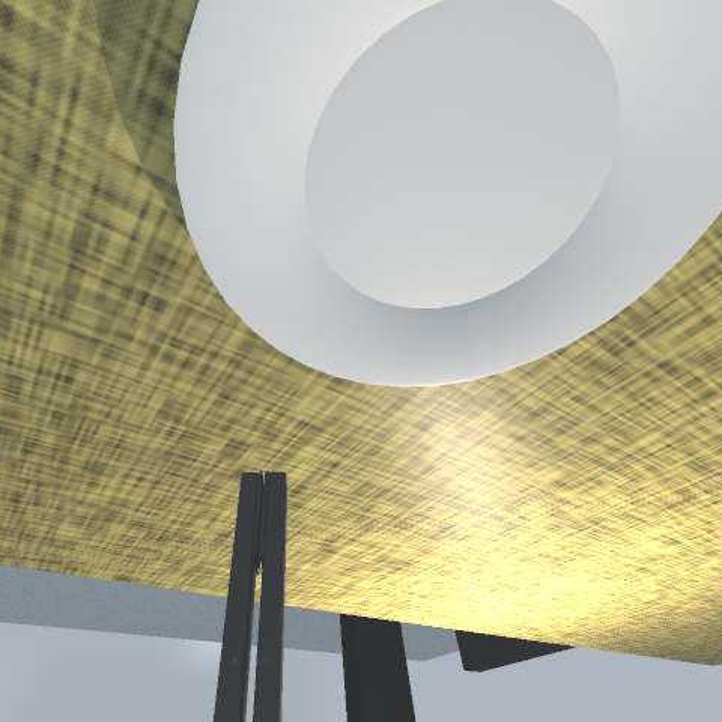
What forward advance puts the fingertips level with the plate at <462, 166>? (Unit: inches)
3.9
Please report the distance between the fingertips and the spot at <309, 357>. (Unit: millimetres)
101
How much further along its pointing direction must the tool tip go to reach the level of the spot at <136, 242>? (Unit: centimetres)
10.3
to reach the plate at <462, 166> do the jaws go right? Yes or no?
Yes.
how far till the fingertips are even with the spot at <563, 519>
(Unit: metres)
0.114
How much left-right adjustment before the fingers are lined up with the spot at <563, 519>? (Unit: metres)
right: 0.232
